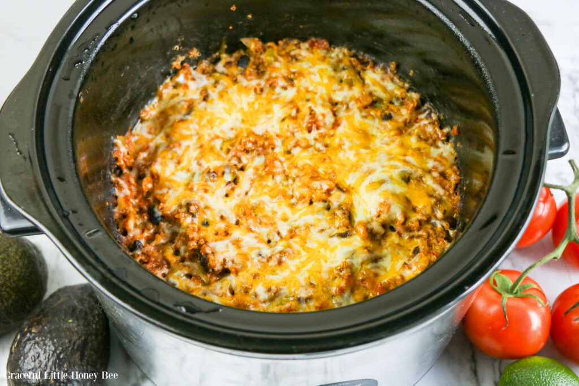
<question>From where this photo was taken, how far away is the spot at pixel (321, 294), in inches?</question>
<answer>22.6 inches.</answer>
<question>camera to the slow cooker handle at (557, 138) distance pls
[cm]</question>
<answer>54.8 centimeters.</answer>
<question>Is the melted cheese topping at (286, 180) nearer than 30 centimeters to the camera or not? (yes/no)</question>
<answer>No.</answer>
